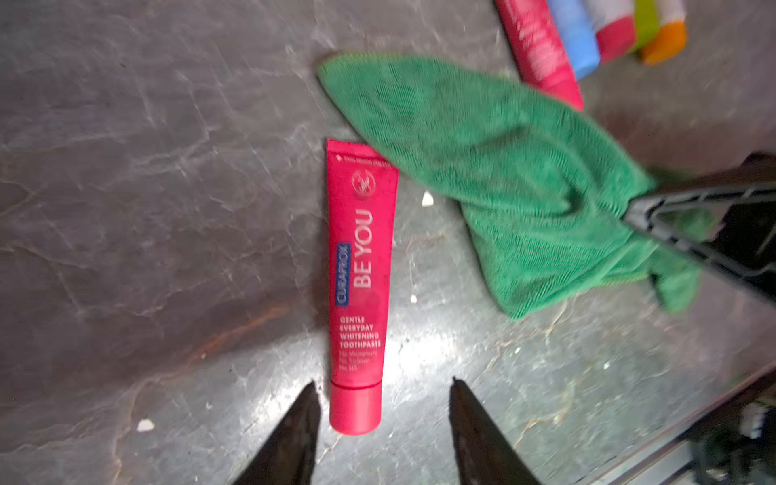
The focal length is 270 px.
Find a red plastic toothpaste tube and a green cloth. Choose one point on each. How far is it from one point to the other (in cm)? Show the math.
Red plastic toothpaste tube: at (362, 177), depth ≈ 16.0 cm
Green cloth: at (542, 180), depth ≈ 15.7 cm
Difference in the image plane ≈ 10.5 cm
Depth difference = 16.0 - 15.7 = 0.3 cm
Total distance = sqrt(difference in the image plane^2 + depth difference^2) = sqrt(10.5^2 + 0.3^2) = 10.5 cm
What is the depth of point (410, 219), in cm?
18.2
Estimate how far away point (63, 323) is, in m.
0.125
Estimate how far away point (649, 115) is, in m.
0.266
